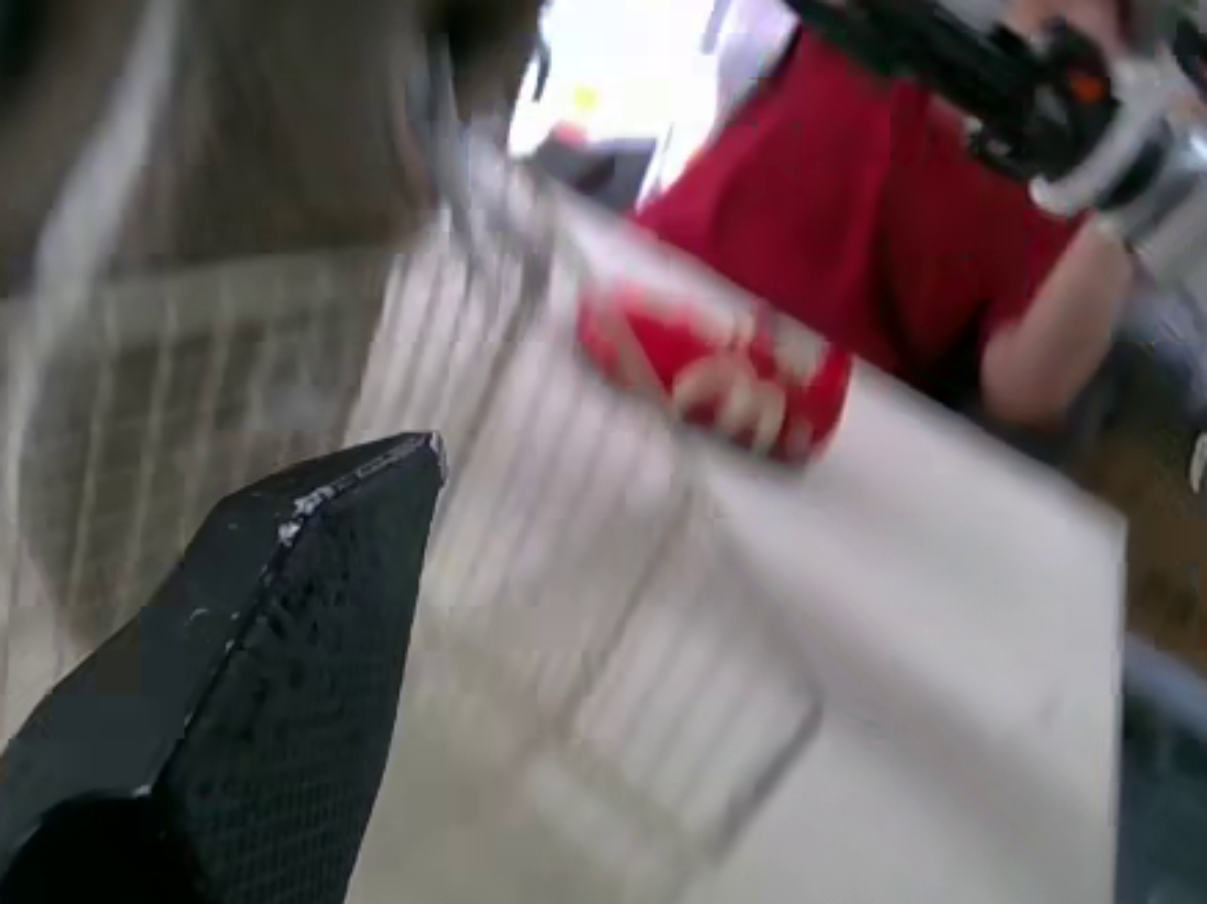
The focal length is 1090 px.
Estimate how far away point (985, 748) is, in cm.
46.1
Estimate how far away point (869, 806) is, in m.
0.404
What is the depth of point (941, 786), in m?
0.431
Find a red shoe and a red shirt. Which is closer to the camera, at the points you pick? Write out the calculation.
Red shoe: at (742, 384), depth ~ 57.9 cm
Red shirt: at (874, 208), depth ~ 95.1 cm
Compare the depths: 57.9 < 95.1
Answer: red shoe
